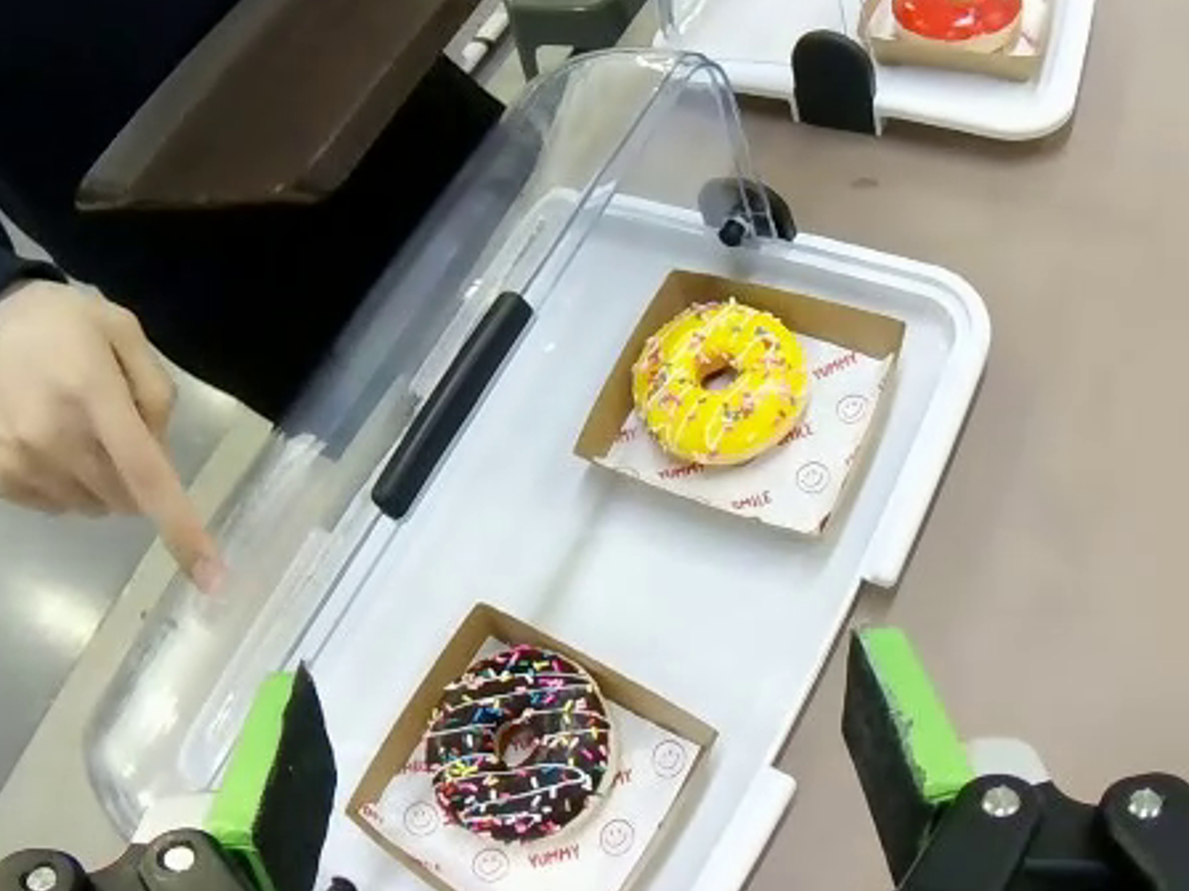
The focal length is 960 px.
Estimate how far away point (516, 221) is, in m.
0.40
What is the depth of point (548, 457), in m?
0.54
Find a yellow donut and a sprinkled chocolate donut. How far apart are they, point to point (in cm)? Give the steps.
Yellow donut: at (707, 428), depth ~ 48.7 cm
Sprinkled chocolate donut: at (529, 701), depth ~ 42.9 cm
Difference across the image ~ 15.3 cm
Depth difference = 48.7 - 42.9 = 5.8 cm
Straight-line distance = sqrt(difference across the image**2 + depth difference**2) = sqrt(15.3**2 + 5.8**2) = 16.4 cm
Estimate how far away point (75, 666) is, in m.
1.69
